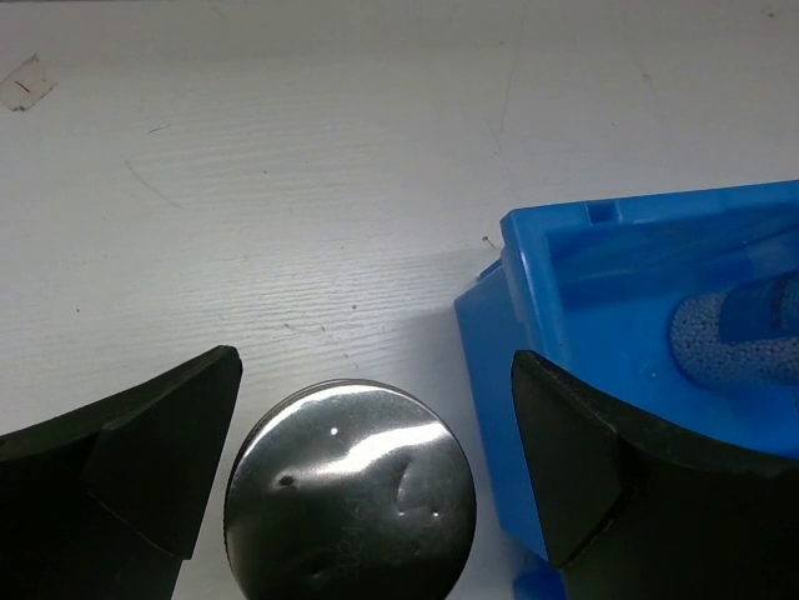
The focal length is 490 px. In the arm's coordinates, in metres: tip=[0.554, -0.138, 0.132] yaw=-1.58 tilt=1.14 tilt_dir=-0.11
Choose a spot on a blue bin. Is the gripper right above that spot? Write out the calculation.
Blue bin: pixel (583, 290)
Spot straight below the gripper: (336, 387)
Error right in the image ≈ 0.145 m
Error up in the image ≈ 0.059 m
Image right, in the arm's axes = (cos(yaw), sin(yaw)) = (cos(-1.58), sin(-1.58)) = (-0.009, -1.000)
Image up, in the arm's axes = (-sin(yaw), cos(yaw)) = (1.000, -0.009)
Move = error right × image right + error up × image up = 0.145 × (-0.009, -1.000) + 0.059 × (1.000, -0.009) = (0.058, -0.146) m
Target = tip + move = (0.554, -0.138) + (0.058, -0.146) = (0.612, -0.284) m
Distance to move = √(0.058² + (-0.146)²) = 0.157 m
Lined up (within 0.02 m)? 0.157 ≥ 0.02, so no
